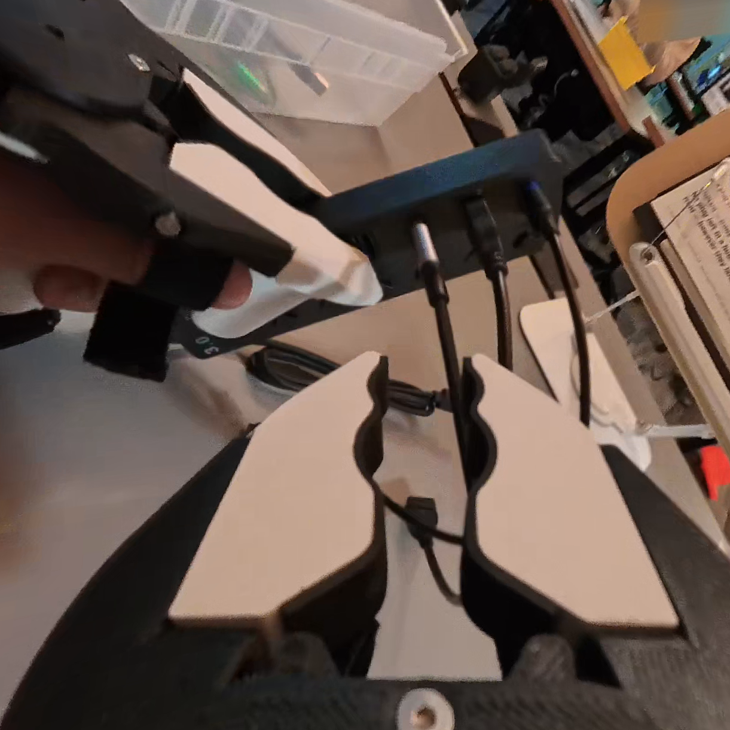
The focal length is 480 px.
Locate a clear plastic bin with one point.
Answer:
(288, 49)

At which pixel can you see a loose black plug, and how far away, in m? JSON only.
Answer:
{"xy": [422, 505], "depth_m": 0.292}

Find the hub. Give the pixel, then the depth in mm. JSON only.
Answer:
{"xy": [443, 192], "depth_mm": 179}

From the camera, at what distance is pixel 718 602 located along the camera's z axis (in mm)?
59

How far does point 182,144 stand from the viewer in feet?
0.491

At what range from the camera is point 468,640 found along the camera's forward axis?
0.282 metres

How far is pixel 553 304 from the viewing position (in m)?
0.550

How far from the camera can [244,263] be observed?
0.169m

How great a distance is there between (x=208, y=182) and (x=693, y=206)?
386 mm

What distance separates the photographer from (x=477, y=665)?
0.912ft

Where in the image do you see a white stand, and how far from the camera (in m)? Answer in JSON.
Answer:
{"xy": [610, 402], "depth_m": 0.528}

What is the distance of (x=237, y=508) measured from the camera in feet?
0.270

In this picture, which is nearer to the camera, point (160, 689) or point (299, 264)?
point (160, 689)

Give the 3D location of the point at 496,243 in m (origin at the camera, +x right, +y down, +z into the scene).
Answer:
(0.048, -0.043, 0.169)

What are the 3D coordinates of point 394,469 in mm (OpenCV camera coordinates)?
(21, 67, 305)

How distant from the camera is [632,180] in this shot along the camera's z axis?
38.8cm

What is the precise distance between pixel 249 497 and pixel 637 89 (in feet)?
8.531

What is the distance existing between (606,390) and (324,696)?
56.5 cm

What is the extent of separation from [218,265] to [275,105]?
0.263m
